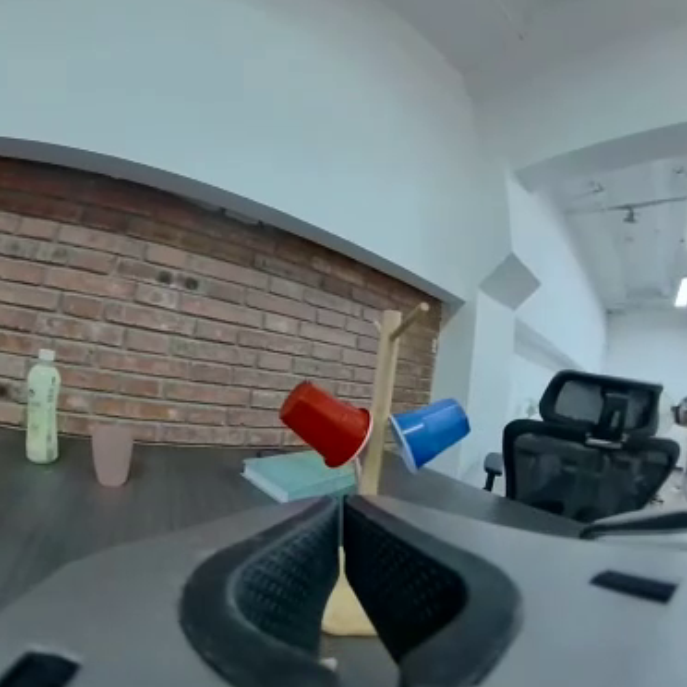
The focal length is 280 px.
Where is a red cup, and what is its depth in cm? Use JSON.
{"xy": [329, 425], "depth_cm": 26.5}
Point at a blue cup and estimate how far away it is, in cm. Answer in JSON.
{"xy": [425, 431], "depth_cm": 27.6}
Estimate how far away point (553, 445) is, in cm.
62.4
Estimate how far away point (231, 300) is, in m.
0.767
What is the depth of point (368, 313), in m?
1.046
